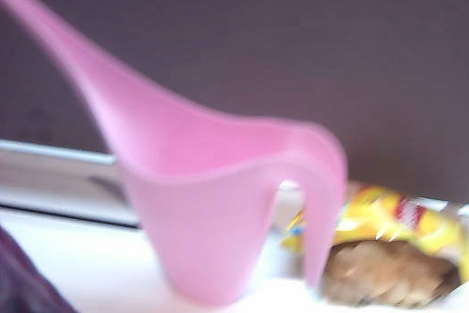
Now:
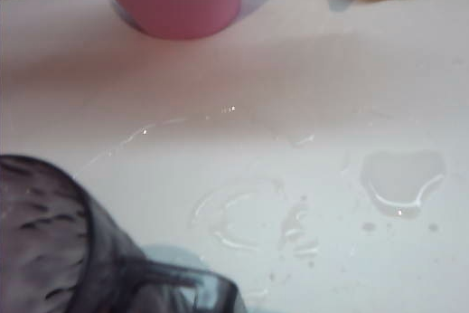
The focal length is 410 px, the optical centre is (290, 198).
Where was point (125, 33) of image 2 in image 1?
[163, 288]
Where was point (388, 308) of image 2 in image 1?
out of view
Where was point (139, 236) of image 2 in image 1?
out of view
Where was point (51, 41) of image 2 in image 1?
[108, 281]
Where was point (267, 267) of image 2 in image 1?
out of view
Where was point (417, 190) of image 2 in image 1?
out of view
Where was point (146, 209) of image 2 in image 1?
out of view
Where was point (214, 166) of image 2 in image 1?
out of view
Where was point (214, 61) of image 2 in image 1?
out of view
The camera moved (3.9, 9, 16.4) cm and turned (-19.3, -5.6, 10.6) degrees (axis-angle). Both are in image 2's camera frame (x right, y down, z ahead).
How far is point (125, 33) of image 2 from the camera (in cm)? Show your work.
Match in image 1: (163, 288)
Lens distortion: small
Without the rotation = (163, 288) rotated by (19.3, 5.6, -10.6) degrees = (214, 166)
Shift in y = 166 - 33 = 133 px
Pixels from centre = 166 - 198 = -32 px
Depth = (focal length × move down - pixels from centre × move ahead) / shift = (410 × 9 - (-32) × 16.4) / 133 = (3690 - (-524.8)) / 133 = 4214.8 / 133 = 31.7 cm
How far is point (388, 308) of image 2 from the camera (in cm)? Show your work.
Match in image 1: out of view, so can't triangulate
Depth ≈ 17.3 cm
